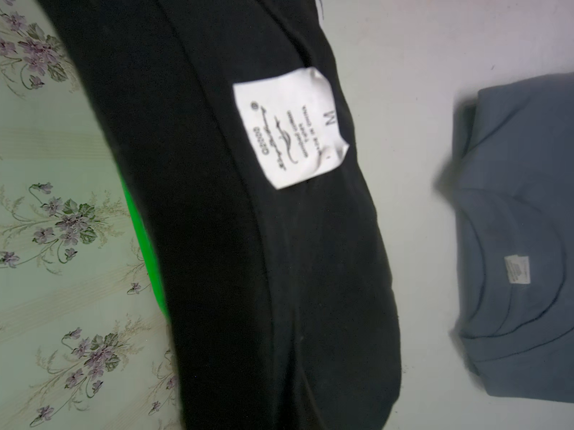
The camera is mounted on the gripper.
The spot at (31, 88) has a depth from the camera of 31 cm.
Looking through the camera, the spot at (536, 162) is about 23 cm away.
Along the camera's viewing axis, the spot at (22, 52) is 30 cm out.
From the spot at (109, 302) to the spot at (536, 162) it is 58 cm.
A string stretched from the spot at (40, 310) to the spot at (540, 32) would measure 64 cm.
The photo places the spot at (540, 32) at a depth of 23 cm.
